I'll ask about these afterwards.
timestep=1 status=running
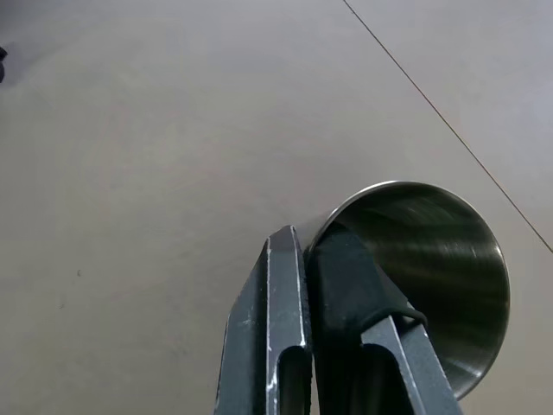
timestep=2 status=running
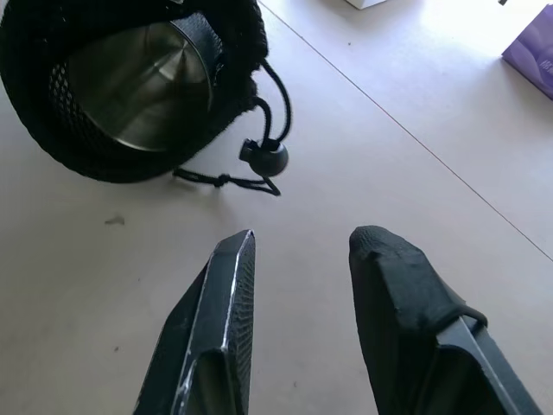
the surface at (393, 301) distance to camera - 6 centimeters
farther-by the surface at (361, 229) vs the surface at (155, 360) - 3 centimeters
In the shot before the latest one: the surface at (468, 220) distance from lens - 11 centimeters
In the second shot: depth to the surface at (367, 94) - 29 centimeters
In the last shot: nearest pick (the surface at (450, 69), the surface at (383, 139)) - the surface at (383, 139)
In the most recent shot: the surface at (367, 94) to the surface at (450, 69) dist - 13 centimeters
